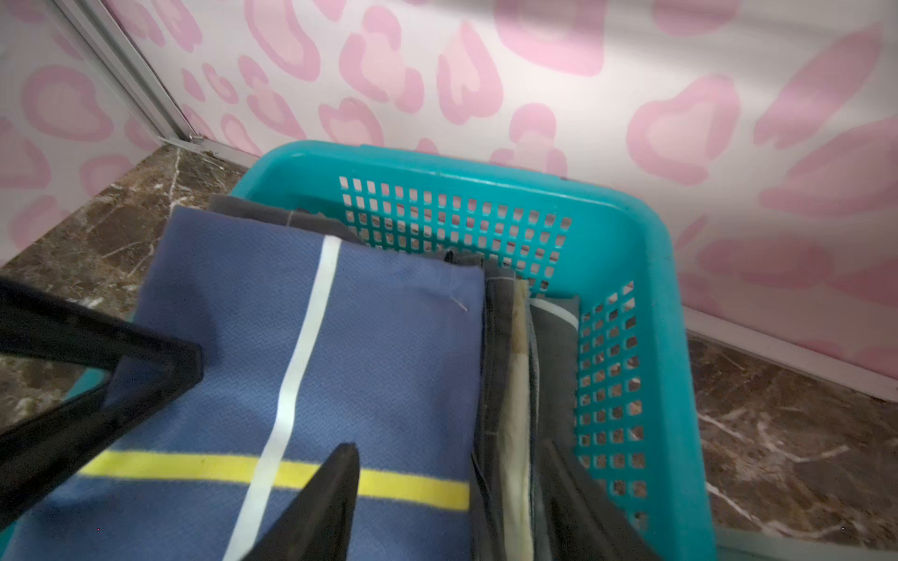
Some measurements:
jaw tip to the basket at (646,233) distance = 16 cm
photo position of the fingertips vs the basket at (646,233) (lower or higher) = lower
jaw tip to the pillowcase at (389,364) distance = 6 cm
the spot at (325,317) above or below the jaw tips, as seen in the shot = above
